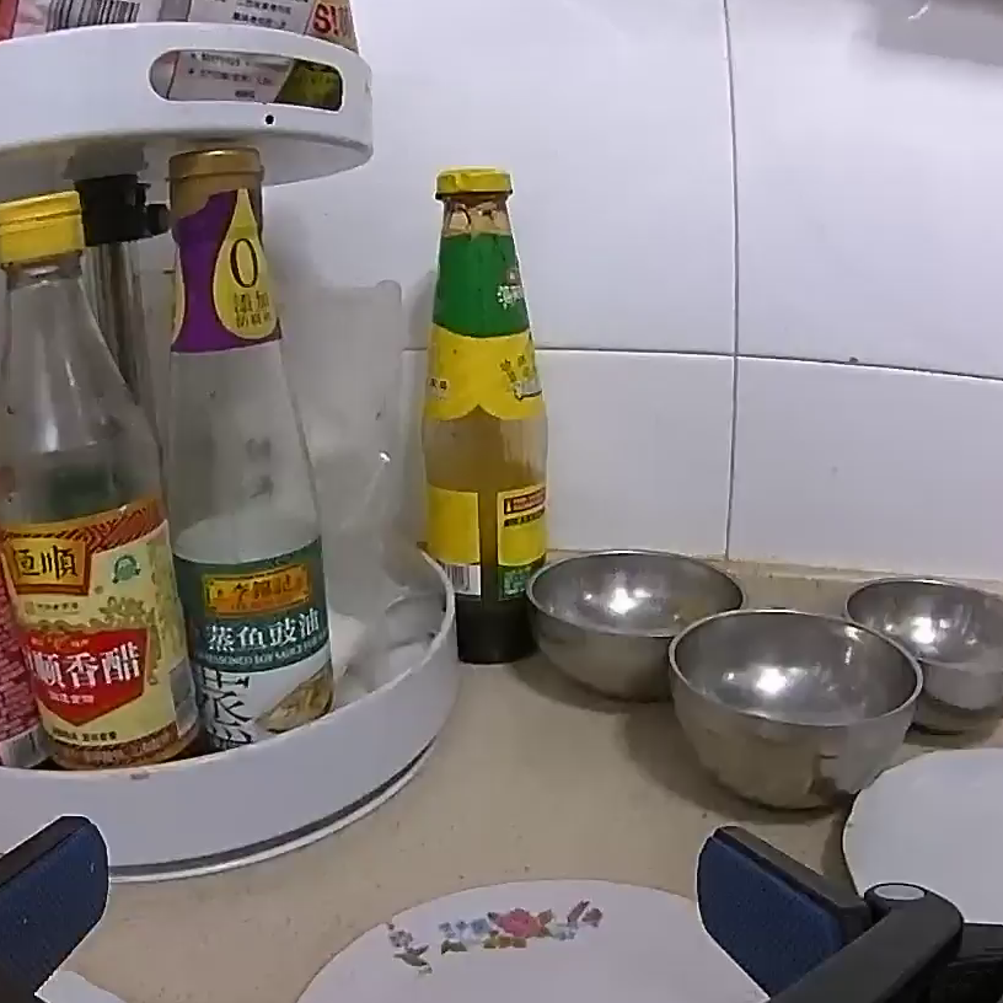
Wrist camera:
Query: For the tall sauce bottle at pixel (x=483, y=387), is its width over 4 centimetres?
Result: Yep.
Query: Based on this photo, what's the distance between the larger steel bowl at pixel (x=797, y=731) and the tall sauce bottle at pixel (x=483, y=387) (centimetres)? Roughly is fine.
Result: 23 centimetres.
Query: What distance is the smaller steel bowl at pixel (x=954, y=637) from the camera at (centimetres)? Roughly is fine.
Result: 44 centimetres.
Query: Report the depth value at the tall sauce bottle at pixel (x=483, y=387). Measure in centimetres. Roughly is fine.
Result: 46 centimetres.
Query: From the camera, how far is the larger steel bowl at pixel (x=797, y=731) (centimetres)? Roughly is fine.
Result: 33 centimetres.
